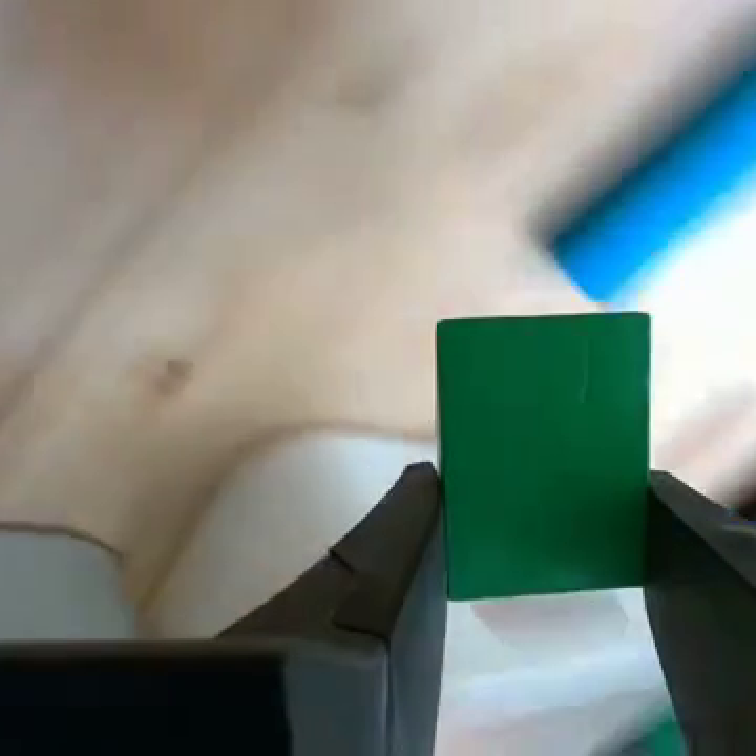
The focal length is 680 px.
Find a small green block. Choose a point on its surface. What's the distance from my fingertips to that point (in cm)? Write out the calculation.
Where the fingertips would meet: pixel (545, 497), depth ≈ 10.9 cm
Small green block: pixel (542, 376), depth ≈ 9.0 cm
Forward = object depth - fingertip depth = 9.0 - 10.9 = -1.9 cm
Right of the fingertips ≈ -0.2 cm
Down from the fingertips ≈ -1.9 cm
Total distance = √(forward² + right² + down²) = √((-1.9)² + (-0.2)² + (-1.9)²) = 2.7 cm
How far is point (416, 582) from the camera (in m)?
0.075
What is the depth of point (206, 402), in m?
0.159
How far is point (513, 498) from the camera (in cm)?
9.2
